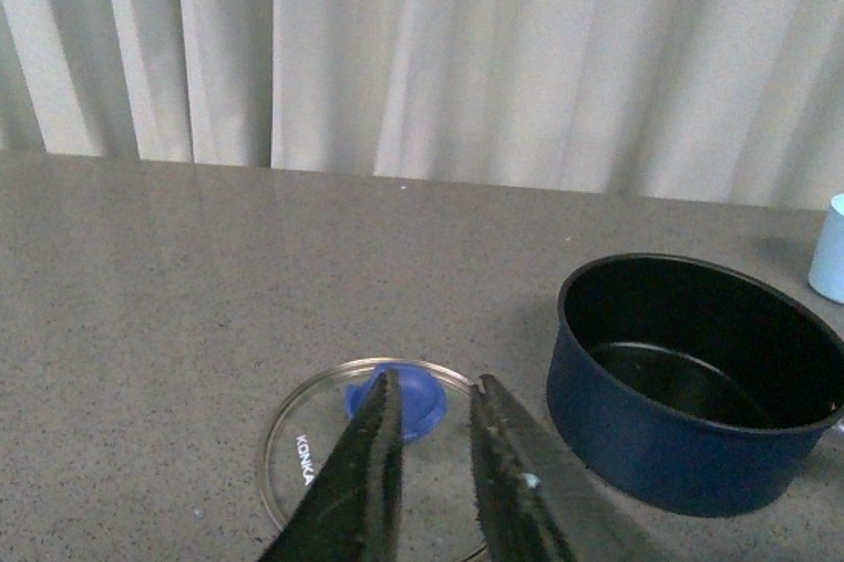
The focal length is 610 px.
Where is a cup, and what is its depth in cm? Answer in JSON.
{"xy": [838, 274], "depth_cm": 53.8}
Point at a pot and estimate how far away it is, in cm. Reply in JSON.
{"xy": [699, 382], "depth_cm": 45.0}
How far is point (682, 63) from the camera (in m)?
0.648
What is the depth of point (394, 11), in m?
0.646
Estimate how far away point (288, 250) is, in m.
0.608
